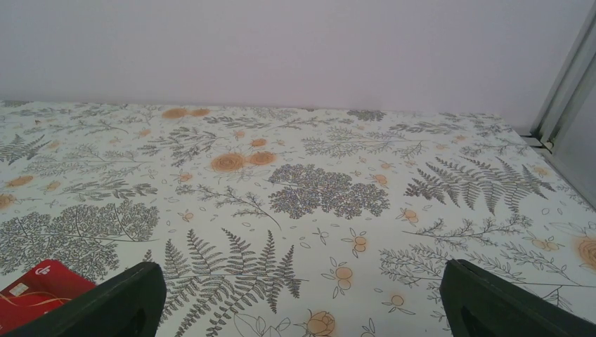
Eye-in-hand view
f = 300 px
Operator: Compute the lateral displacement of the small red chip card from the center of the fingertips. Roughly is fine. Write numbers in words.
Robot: Left: nineteen centimetres.
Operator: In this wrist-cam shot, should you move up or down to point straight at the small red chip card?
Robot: Down.
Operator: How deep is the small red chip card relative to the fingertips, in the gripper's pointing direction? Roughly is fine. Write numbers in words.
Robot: Nine centimetres.
